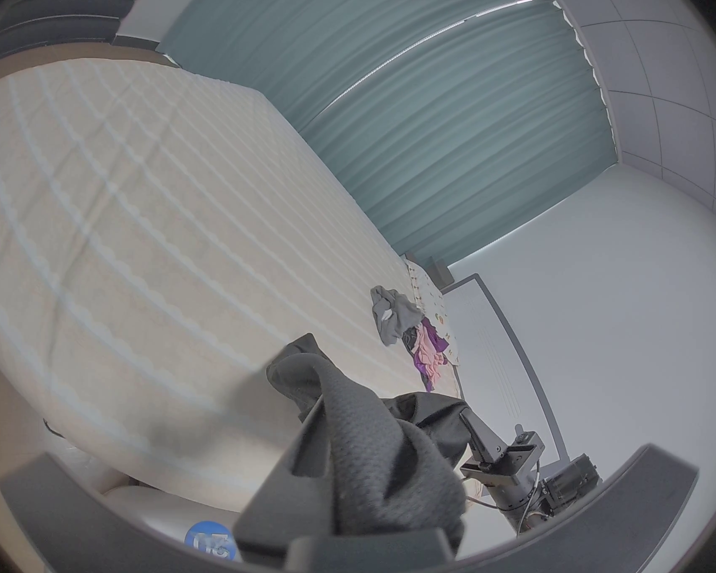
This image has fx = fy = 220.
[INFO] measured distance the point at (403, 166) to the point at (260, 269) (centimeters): 149.4
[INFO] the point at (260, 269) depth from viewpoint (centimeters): 38.8
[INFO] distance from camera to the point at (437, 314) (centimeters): 121.1
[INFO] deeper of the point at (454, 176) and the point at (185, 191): point at (454, 176)
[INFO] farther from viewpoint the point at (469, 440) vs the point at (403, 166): point at (403, 166)
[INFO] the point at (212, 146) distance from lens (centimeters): 41.1
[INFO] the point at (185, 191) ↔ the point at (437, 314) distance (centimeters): 123.4
